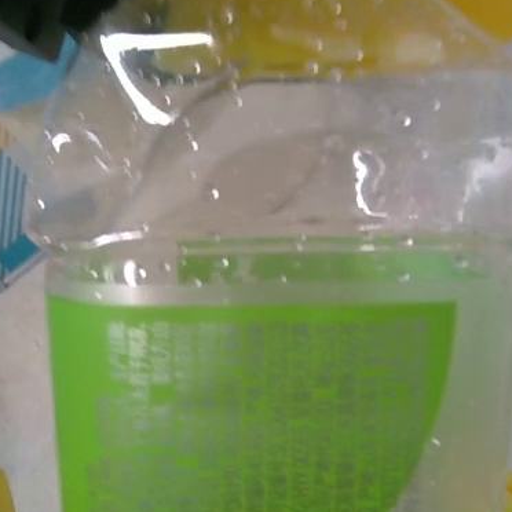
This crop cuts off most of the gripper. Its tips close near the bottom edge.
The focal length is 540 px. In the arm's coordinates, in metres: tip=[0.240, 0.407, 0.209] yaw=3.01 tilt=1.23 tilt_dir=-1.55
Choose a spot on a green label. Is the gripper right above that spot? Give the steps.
Green label: pixel (242, 442)
Spot straight below the gripper: (222, 493)
Offset right in the picture ≈ 0.017 m
Offset up in the picture ≈ -0.010 m, ignoring height (the point only appears above the landing spot because of the viewpoint)
Picture right, in the arm's axes = (cos(yaw), sin(yaw)) = (cos(3.01), sin(3.01)) = (-0.991, 0.131)
Picture up, in the arm's axes = (-sin(yaw), cos(yaw)) = (-0.131, -0.991)
Move = offset right × picture right + offset up × picture up = 0.017 × (-0.991, 0.131) + (-0.010) × (-0.131, -0.991) = (-0.016, 0.012) m
Goal = tip + move = (0.240, 0.407) + (-0.016, 0.012) = (0.224, 0.419) m
Length of the move = √((-0.016)² + 0.012²) = 0.02000 m
Lined up (within 0.02 m)? 0.02000 ≥ 0.02, so no
